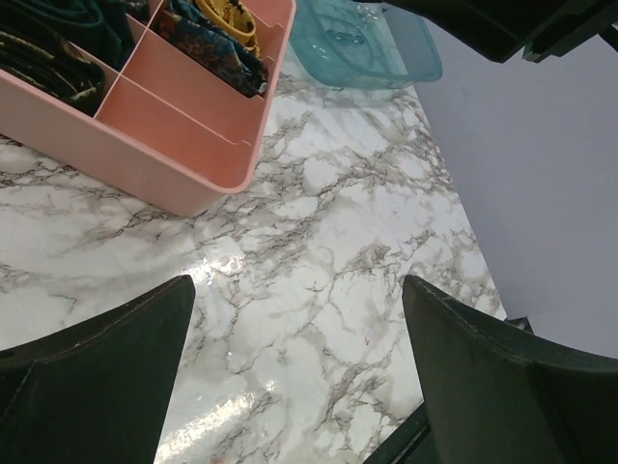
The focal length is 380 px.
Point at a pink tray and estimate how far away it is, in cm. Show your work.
Position in the image: (172, 137)
Edge pixels: (147, 25), (147, 201)
Size in pixels = 201 - 25 = 176 px
Physical size ~ 14.7 cm
Depth = focal length * physical size / size in pixels = 380 * 14.7 / 176 = 31.7 cm
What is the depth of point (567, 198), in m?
0.682
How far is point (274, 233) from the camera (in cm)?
42.4
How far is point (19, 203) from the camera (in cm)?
27.4
